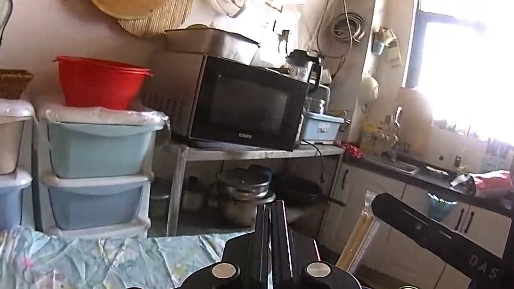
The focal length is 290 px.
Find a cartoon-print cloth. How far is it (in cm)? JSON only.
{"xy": [44, 284], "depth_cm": 37.8}
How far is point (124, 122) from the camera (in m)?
0.647
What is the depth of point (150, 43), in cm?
99.4
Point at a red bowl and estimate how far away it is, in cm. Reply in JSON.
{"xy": [91, 82], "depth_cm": 61.5}
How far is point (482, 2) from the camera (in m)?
1.654
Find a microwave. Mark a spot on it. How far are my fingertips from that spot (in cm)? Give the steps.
Where the fingertips would meet: pixel (263, 221), depth ≈ 13.1 cm
Microwave: pixel (211, 97), depth ≈ 84.5 cm
Forward = object depth - fingertip depth = 84.5 - 13.1 = 71.4 cm
Right of the fingertips ≈ -15.5 cm
Down from the fingertips ≈ -17.9 cm
Straight-line distance = sqrt(forward^2 + right^2 + down^2) = sqrt(71.4^2 + (-15.5)^2 + (-17.9)^2) = 75.2 cm
